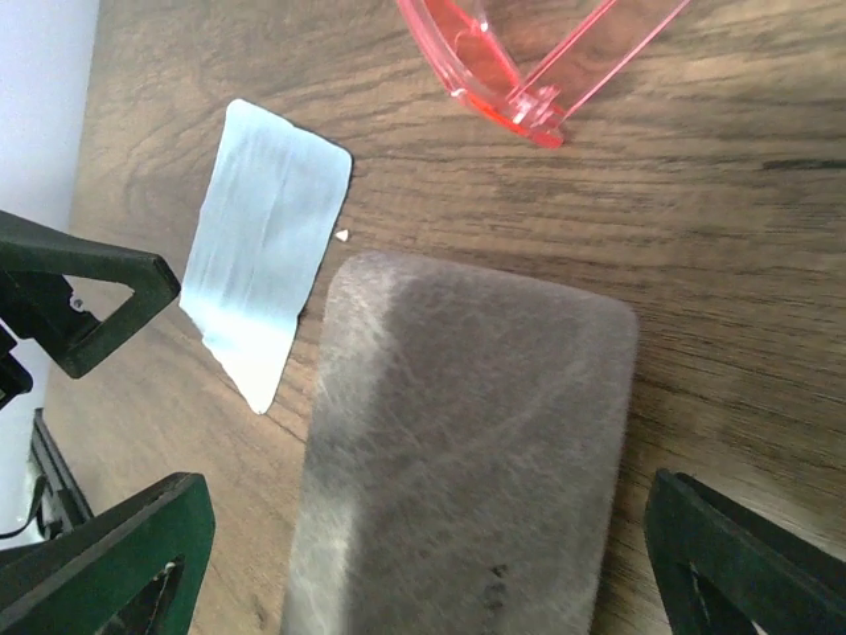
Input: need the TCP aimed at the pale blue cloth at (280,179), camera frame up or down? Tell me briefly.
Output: In the picture, up.
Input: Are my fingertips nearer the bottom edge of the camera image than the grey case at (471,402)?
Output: Yes.
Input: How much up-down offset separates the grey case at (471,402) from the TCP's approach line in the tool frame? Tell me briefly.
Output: Target offset 2.2 centimetres up.
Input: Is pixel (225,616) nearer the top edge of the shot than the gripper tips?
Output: No.
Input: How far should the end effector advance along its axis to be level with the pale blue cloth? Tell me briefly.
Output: 19.2 centimetres in the pointing direction.
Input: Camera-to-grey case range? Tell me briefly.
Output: Estimated at 8.6 centimetres.
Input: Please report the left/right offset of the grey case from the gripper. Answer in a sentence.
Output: It's 0.7 centimetres to the right.
